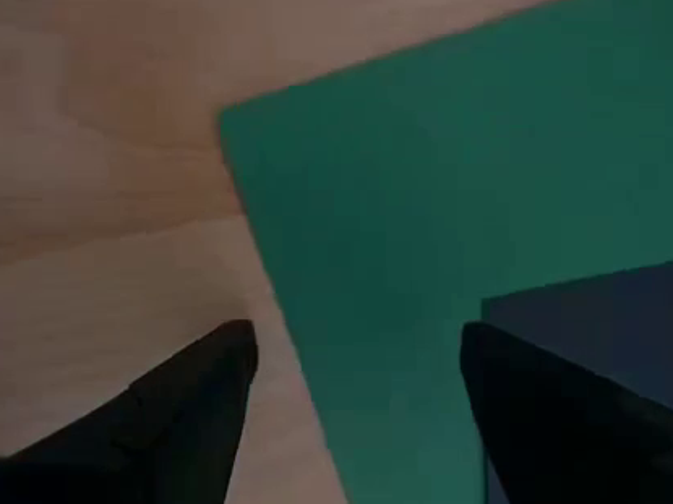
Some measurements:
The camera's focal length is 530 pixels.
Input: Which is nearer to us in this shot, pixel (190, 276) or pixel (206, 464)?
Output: Pixel (206, 464)
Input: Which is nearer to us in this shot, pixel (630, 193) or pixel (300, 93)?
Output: Pixel (300, 93)
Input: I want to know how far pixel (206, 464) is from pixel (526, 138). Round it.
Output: About 9 centimeters
